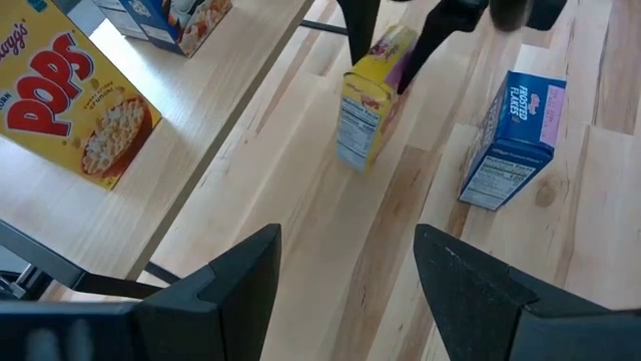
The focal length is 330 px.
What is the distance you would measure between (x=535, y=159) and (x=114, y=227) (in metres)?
0.306

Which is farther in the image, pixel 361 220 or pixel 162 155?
pixel 361 220

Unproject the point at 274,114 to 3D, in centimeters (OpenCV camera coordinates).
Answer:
(-6.3, -9.1, 43.0)

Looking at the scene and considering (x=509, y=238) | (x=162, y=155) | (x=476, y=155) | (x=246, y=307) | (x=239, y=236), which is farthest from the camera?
(x=239, y=236)

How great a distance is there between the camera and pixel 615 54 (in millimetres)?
391

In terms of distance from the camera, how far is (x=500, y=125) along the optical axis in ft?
0.787

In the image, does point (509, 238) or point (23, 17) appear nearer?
point (23, 17)

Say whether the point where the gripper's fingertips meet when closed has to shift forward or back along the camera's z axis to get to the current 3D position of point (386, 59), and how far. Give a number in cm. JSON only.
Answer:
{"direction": "forward", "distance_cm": 13.6}

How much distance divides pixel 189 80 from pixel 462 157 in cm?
29.2

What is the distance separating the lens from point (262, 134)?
42.0 cm

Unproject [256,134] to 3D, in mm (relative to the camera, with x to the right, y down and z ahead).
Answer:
(-85, -63, 421)

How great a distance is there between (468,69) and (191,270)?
415 millimetres

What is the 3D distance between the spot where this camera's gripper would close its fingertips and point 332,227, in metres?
0.248

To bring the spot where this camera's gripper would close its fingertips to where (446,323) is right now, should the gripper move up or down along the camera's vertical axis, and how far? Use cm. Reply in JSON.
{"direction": "down", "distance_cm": 1.8}

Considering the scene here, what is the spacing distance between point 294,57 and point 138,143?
0.285 metres

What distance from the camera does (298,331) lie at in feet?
1.039

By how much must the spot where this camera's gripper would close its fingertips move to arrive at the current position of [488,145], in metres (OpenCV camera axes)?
(0.119, -0.048, 0.143)

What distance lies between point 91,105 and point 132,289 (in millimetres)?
122

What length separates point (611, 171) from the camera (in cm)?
33.5

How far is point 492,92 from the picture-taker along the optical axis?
39.5cm

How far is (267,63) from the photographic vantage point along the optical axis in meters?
0.275

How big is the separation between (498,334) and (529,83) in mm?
250

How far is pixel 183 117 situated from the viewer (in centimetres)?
25.8

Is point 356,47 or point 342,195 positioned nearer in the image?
point 356,47

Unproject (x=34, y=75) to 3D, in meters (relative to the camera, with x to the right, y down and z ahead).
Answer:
(-0.157, -0.059, 0.175)

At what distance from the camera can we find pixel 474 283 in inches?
2.82

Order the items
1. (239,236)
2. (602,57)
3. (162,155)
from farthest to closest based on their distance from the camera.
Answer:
(602,57)
(239,236)
(162,155)
